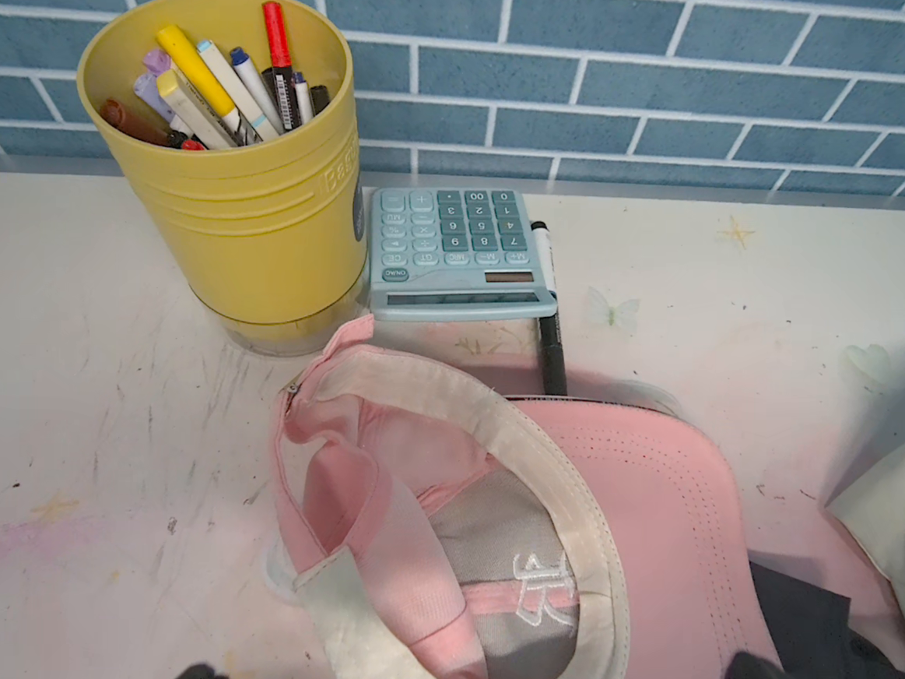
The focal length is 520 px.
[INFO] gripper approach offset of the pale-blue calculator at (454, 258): 11.7 inches
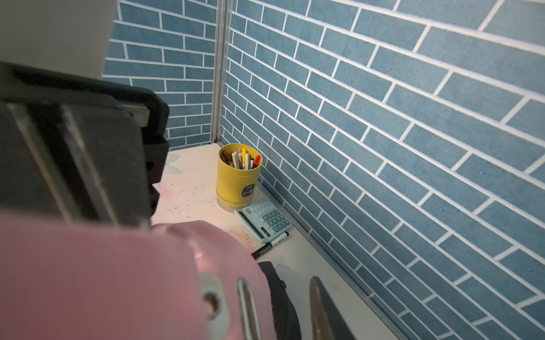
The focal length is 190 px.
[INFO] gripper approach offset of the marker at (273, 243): 12.5 inches
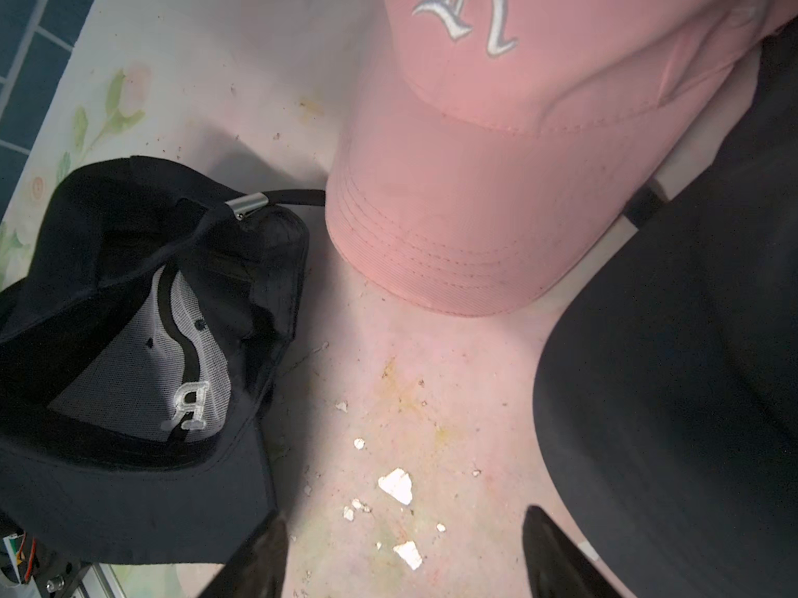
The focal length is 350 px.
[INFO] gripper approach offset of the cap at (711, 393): 2.0 inches
